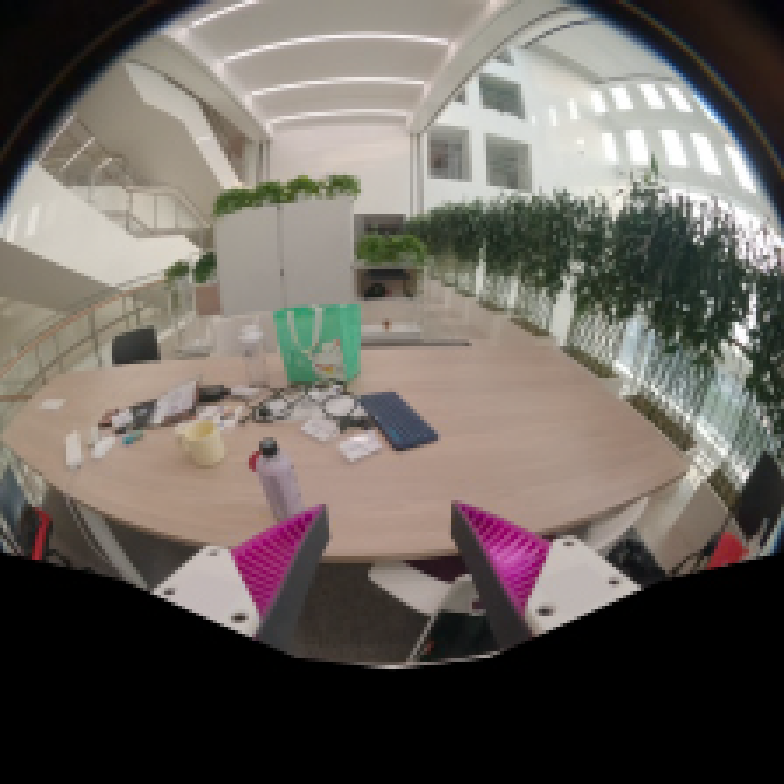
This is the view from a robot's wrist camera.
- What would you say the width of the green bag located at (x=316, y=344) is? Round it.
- 0.26 m
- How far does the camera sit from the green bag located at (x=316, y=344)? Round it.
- 0.98 m
